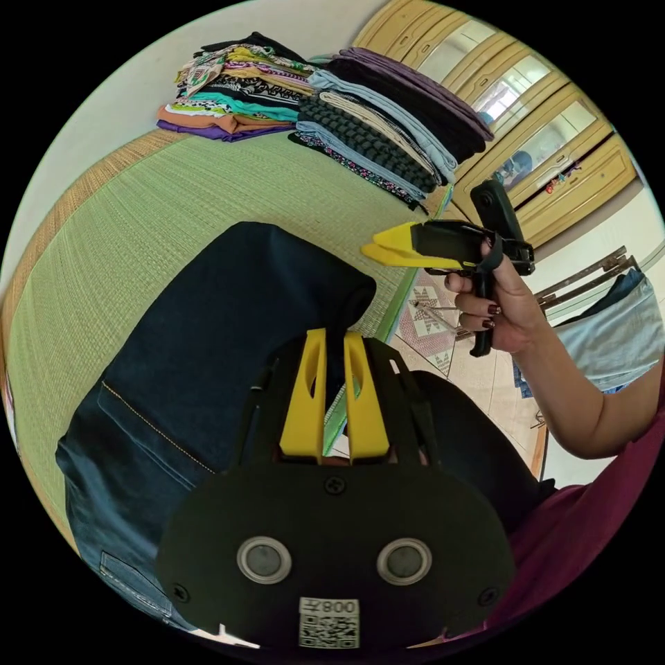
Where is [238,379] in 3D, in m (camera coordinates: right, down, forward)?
(-0.123, 0.051, 0.225)

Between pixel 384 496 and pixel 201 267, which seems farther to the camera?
pixel 201 267

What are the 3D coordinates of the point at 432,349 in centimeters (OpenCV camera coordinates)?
(70.6, 7.6, 132.2)

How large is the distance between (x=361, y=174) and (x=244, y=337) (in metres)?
0.65

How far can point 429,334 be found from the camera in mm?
1339

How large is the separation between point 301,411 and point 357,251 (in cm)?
39.0

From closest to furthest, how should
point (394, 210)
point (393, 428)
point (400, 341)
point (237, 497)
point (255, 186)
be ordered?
point (237, 497), point (393, 428), point (255, 186), point (394, 210), point (400, 341)

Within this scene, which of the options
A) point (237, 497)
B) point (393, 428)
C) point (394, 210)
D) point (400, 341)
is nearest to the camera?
point (237, 497)

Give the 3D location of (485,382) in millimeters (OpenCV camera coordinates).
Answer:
(1486, 427, 1578)

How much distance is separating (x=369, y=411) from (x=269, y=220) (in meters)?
0.41

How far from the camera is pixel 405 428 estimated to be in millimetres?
68

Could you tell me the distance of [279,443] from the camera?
2.53 inches

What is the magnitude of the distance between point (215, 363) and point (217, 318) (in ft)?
0.20

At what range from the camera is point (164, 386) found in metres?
0.19

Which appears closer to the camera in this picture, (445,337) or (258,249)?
(258,249)

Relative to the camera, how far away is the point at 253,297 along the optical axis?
0.26m

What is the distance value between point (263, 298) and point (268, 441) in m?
0.23

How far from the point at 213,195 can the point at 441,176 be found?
2.170 ft

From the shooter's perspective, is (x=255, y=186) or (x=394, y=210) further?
(x=394, y=210)

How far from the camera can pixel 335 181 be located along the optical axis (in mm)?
468

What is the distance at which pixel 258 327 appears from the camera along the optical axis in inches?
9.76

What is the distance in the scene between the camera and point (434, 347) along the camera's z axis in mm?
1334

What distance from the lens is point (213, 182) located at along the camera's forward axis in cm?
32.4
